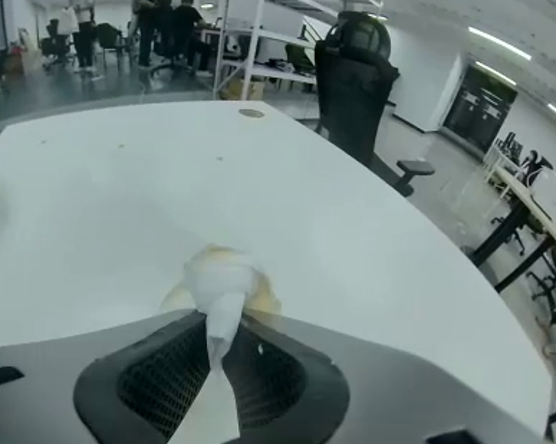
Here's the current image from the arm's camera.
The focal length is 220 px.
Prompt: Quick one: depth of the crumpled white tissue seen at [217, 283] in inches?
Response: 4.0

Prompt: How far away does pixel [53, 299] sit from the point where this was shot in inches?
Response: 3.7

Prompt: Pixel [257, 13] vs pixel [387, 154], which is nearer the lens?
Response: pixel [257, 13]

